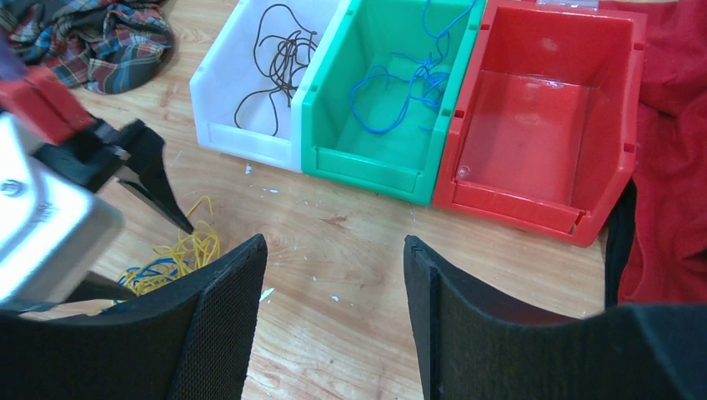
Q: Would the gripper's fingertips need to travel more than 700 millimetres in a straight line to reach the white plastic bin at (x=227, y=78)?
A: no
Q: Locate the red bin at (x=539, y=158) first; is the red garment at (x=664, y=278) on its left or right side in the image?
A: right
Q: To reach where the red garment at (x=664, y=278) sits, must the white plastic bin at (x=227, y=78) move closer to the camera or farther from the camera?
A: closer
